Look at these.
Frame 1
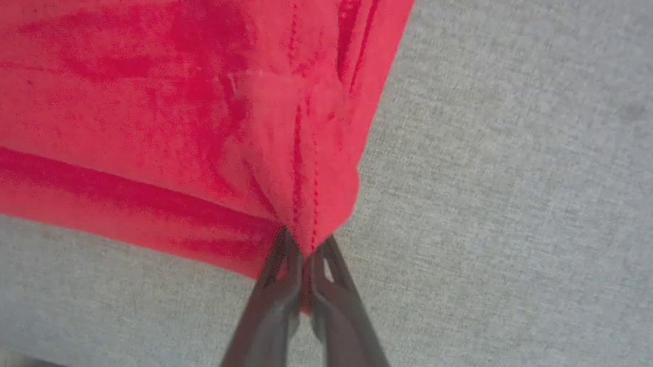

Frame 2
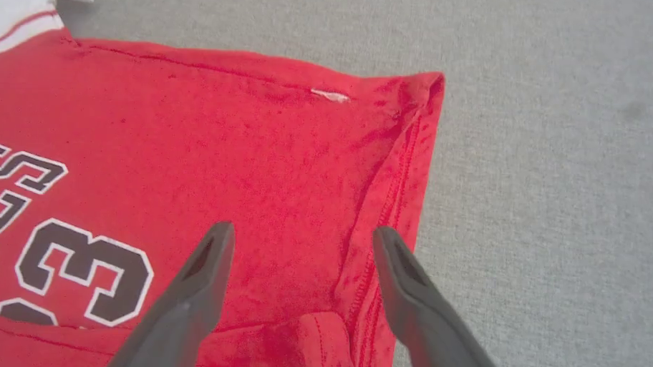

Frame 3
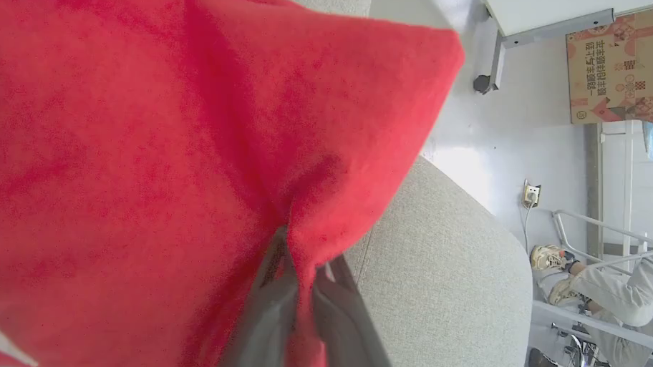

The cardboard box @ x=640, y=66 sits 191.7 cm from the camera.
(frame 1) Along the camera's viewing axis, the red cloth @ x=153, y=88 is 11.1 cm out.
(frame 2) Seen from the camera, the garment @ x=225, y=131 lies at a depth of 22.8 cm.
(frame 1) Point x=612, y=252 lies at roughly 15.1 cm from the camera.
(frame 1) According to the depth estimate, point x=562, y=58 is 13.5 cm from the camera.
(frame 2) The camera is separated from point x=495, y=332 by 19.1 cm.
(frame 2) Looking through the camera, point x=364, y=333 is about 17.3 cm away.
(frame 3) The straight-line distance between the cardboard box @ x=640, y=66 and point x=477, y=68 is 126.8 cm.
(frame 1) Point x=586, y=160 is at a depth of 14.2 cm.
